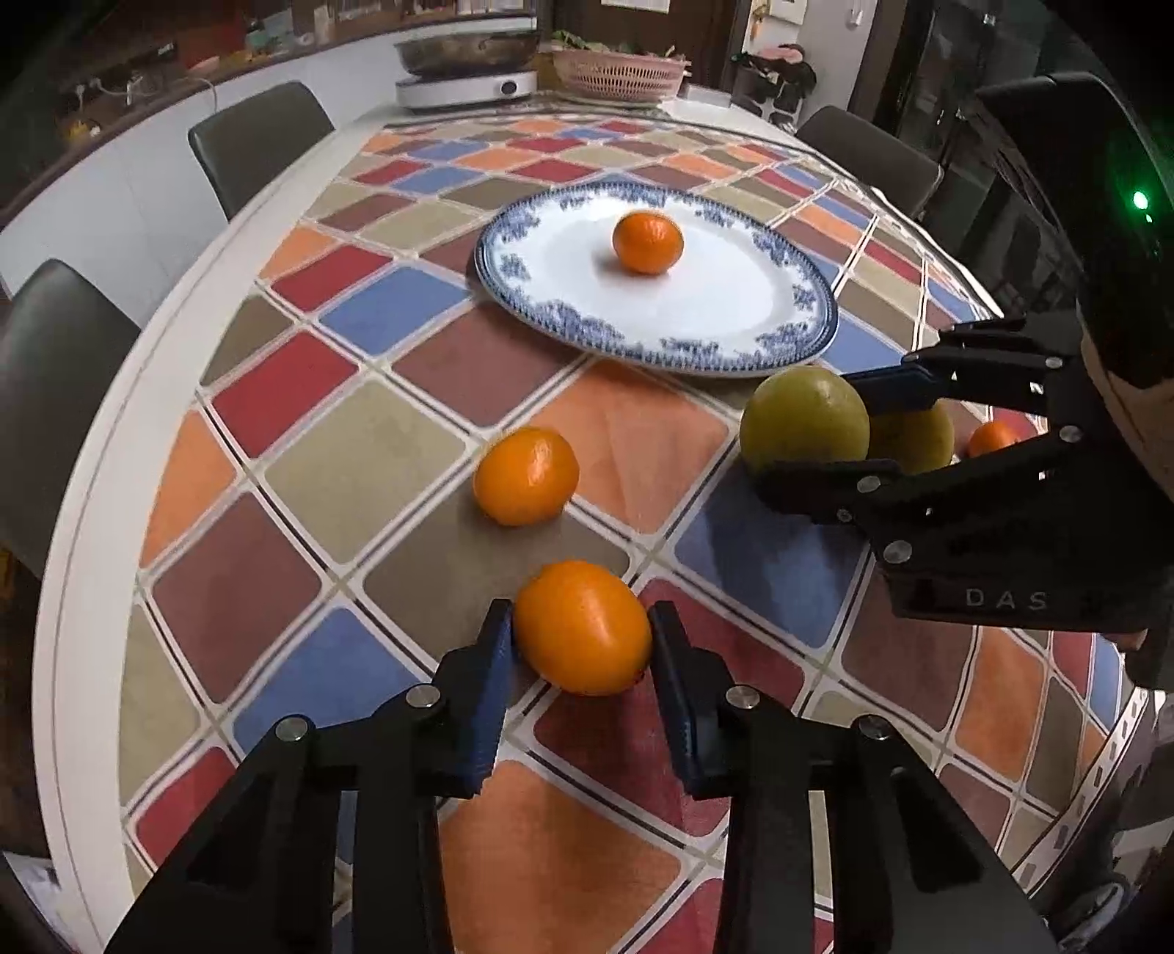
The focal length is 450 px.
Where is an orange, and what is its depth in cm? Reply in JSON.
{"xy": [580, 627], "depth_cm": 10.0}
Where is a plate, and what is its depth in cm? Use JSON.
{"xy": [743, 306], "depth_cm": 22.9}
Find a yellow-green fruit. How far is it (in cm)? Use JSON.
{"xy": [805, 412], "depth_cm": 13.1}
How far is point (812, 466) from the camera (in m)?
0.125
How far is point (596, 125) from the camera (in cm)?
44.8
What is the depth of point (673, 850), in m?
0.104
